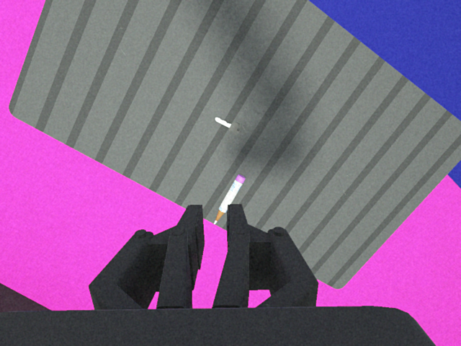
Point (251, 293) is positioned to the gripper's right.
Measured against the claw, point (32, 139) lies left.
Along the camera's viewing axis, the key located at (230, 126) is 397 mm out.
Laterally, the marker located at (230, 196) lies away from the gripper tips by 6 mm right.
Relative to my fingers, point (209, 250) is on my left.
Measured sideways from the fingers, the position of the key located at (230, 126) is 7 mm right.
